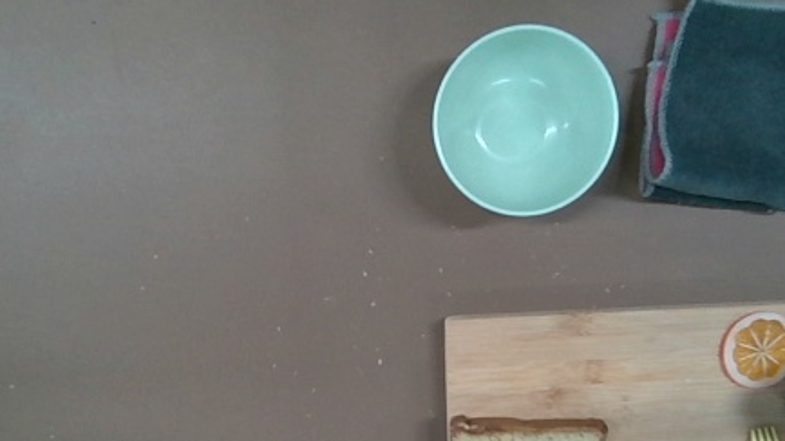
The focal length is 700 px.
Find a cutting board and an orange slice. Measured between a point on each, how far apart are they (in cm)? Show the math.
Cutting board: at (639, 369), depth ≈ 52.1 cm
Orange slice: at (760, 346), depth ≈ 51.2 cm
Difference across the image ≈ 8.8 cm
Depth difference = 52.1 - 51.2 = 0.9 cm
Distance = √(difference across the image² + depth difference²) = √(8.8² + 0.9²) = 8.8 cm
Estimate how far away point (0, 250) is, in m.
0.525
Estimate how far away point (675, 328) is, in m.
0.515
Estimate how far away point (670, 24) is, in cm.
47.5
